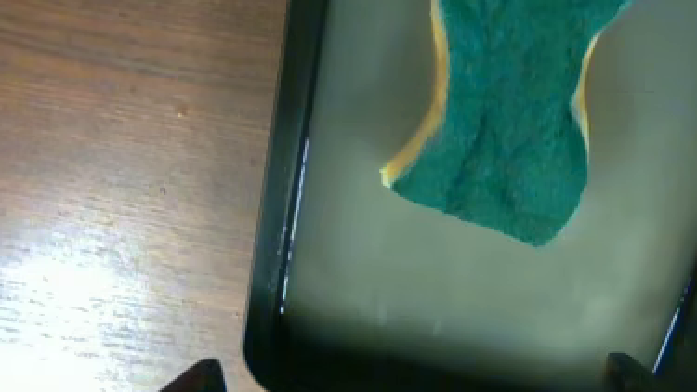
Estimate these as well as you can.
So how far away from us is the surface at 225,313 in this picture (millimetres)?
296 millimetres
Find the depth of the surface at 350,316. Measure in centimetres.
28.1 centimetres
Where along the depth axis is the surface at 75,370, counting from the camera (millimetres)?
322 millimetres
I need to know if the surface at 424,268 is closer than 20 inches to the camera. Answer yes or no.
Yes
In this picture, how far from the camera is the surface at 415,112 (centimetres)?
24.4 centimetres
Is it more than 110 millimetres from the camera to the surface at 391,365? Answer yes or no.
Yes
